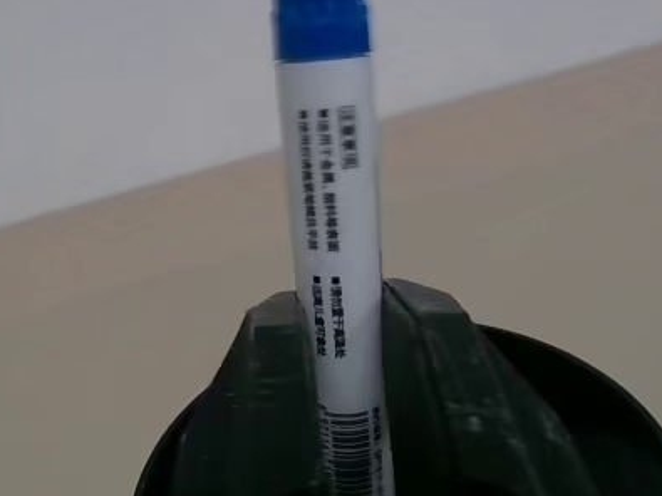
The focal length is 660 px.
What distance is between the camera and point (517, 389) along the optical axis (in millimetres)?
70

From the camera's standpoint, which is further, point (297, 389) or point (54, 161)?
point (54, 161)

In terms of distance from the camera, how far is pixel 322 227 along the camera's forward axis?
88 millimetres

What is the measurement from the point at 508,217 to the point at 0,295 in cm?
32.7

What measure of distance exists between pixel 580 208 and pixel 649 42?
344 mm

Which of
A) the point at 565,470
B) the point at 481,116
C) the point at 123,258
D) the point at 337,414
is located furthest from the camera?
the point at 481,116

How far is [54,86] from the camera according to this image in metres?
0.464

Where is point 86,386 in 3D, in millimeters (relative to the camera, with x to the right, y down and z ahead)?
(-123, 70, 324)

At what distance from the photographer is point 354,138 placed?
0.086m

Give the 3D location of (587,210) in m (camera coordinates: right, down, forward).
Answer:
(0.153, -0.023, 0.409)

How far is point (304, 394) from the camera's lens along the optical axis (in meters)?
0.070

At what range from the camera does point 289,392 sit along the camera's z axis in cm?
6.9

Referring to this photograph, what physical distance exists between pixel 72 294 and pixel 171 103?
0.585ft

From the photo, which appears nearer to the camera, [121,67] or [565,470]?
[565,470]

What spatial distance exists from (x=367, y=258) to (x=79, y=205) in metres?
0.483

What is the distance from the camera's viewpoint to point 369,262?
8.9cm

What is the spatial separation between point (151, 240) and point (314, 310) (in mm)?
383

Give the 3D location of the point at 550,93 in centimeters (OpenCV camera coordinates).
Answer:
(18.9, -13.5, 58.7)

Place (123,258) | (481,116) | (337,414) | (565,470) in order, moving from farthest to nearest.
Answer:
1. (481,116)
2. (123,258)
3. (337,414)
4. (565,470)

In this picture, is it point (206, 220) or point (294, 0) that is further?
point (206, 220)

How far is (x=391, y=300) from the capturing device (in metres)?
0.090

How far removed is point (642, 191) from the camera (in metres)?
0.417

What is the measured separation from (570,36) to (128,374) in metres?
0.506
